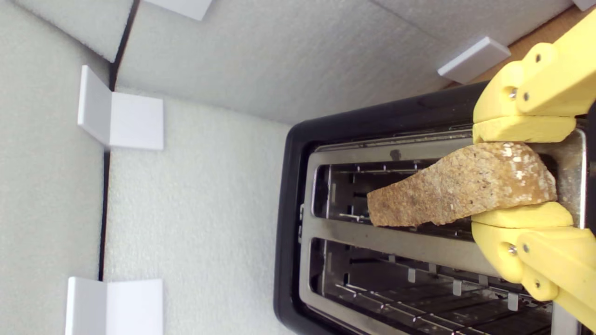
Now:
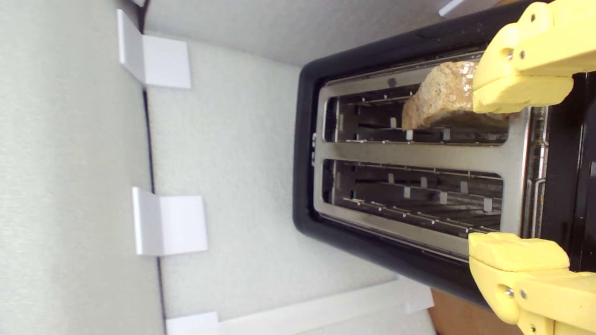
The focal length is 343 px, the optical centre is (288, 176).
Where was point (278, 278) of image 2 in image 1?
out of view
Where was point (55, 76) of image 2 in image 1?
out of view
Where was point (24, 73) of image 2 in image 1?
out of view
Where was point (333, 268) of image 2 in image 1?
out of view
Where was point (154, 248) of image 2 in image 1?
out of view
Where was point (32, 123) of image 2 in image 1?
out of view
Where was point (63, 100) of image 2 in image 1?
out of view
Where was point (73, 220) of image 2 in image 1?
out of view
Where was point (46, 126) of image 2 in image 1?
out of view
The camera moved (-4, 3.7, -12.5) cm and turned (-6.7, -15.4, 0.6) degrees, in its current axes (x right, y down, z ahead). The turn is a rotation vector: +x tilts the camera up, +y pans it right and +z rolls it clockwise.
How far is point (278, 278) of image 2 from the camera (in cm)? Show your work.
Same point in image 1: out of view, so can't triangulate
Estimated depth ~ 45.8 cm
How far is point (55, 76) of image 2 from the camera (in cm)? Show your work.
Same point in image 1: out of view, so can't triangulate
Estimated depth ~ 30.1 cm
